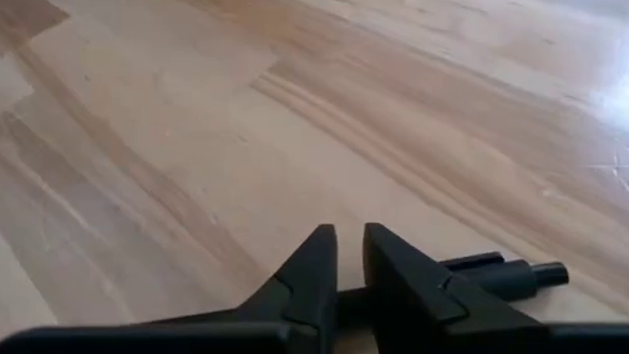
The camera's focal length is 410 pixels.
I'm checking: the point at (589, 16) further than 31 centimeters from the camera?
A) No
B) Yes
A

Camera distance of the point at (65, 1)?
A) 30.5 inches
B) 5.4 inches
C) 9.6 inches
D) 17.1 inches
C

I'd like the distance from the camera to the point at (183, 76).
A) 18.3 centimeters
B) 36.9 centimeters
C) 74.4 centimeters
A

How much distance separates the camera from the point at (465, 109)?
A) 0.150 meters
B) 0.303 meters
A

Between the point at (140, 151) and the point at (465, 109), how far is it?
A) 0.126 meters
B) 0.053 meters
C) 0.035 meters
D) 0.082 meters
A

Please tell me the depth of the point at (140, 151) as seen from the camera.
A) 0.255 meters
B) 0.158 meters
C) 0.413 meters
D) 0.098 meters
B

